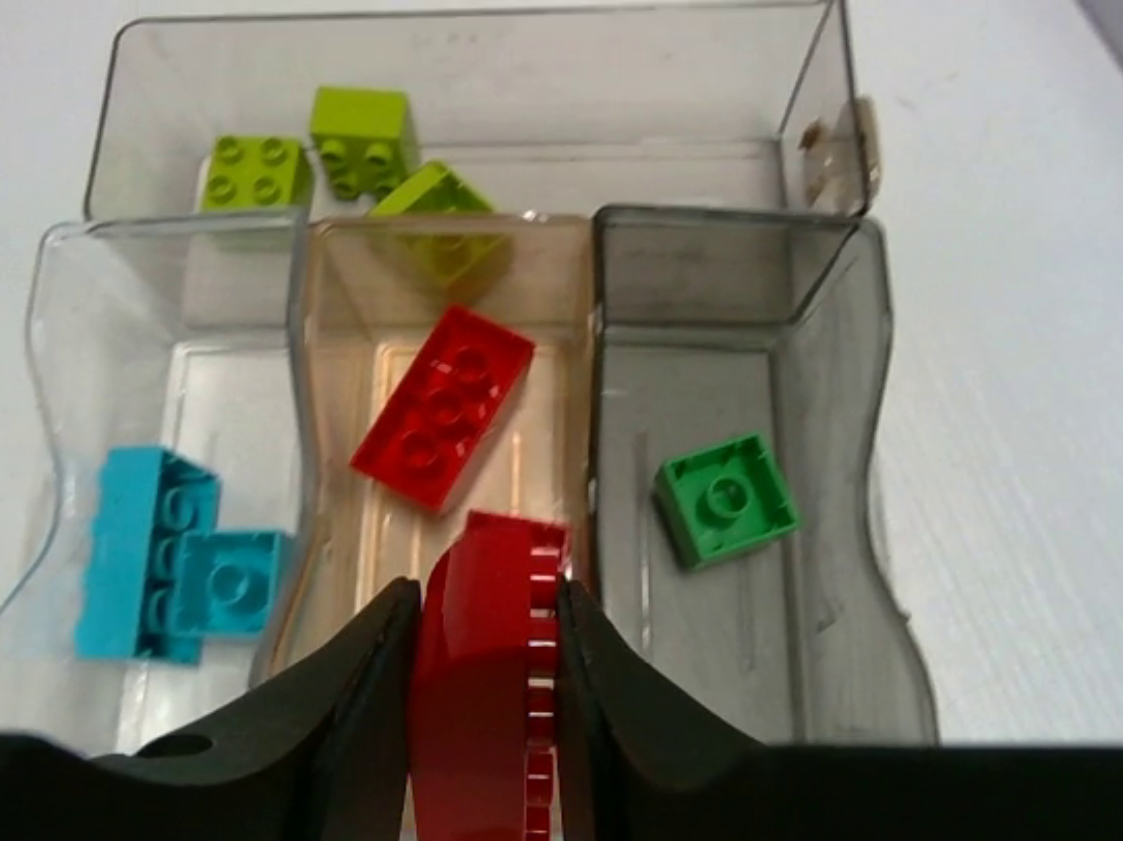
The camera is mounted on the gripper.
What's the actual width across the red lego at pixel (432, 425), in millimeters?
Approx. 32 mm
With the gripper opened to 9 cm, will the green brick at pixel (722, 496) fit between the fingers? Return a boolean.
True
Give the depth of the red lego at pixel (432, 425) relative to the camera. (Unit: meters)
Approx. 0.255 m
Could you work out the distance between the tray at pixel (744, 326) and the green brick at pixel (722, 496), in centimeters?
Approx. 7.0 cm
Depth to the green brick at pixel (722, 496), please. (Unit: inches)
Approx. 9.7 in
